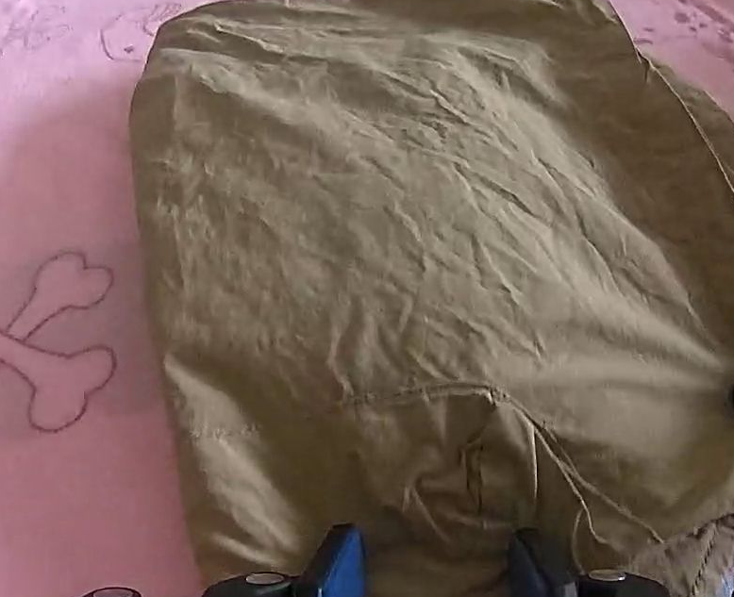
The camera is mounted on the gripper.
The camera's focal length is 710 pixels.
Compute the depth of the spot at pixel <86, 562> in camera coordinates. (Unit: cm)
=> 19.2cm
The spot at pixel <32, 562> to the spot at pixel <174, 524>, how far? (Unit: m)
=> 0.049m
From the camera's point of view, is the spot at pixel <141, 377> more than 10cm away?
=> yep
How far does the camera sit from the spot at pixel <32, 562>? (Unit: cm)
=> 19.1cm
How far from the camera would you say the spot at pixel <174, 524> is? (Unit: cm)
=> 20.2cm
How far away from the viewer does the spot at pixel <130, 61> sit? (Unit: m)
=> 0.381m
